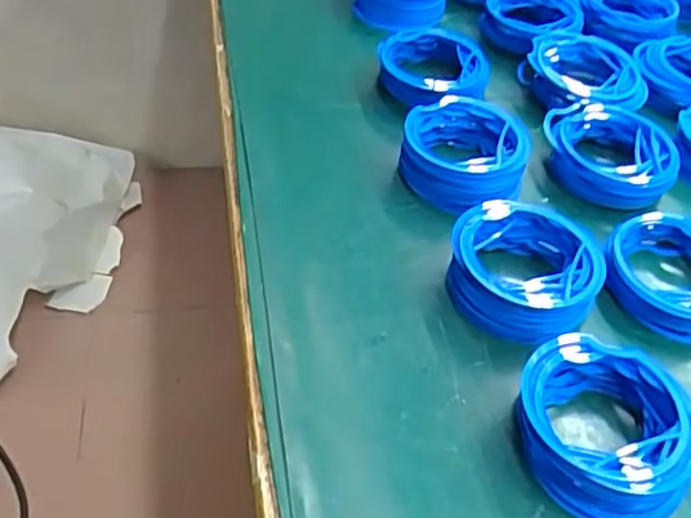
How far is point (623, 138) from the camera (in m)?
0.58
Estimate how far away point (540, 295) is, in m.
0.47
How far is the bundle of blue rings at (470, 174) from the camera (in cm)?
58.3
